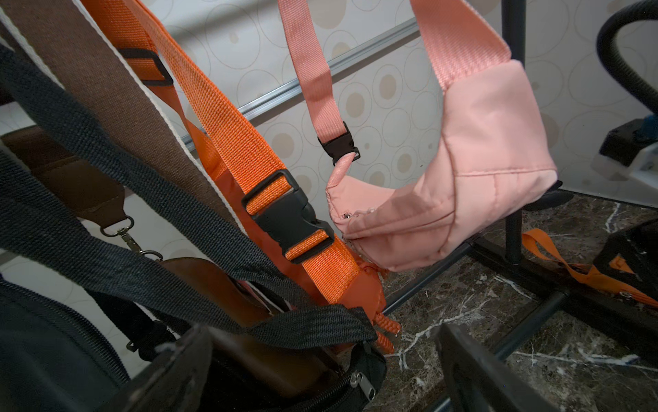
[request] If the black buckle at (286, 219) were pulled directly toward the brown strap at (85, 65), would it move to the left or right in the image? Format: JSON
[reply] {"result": "left"}
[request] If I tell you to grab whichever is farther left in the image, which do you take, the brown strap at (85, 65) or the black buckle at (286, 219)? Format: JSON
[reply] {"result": "the brown strap"}
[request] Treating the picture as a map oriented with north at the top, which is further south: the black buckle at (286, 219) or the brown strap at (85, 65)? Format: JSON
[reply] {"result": "the black buckle"}
